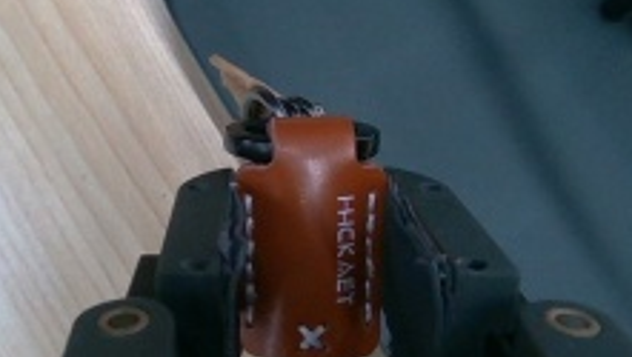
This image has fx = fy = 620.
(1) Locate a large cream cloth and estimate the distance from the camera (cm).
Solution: not found
